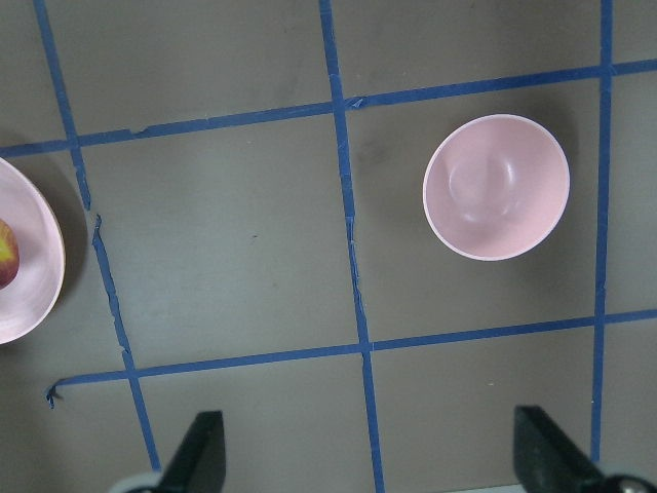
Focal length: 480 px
Along the line the hand is pointing, how far ahead of the fingertips does the bowl located at (496, 185) lie (centimeters)?
29
In the wrist view, how should the gripper be shifted to sit in line with the apple (centimeters)?
31 to the left, 2 up
After a 68 cm push forward along its pointing axis, is the end effector still shy of the apple?
nope
What move in the plane perpendicular to the gripper's axis makes the tool tip face the bowl located at (496, 185) head-on (centimeters)?
14 to the right, 9 up
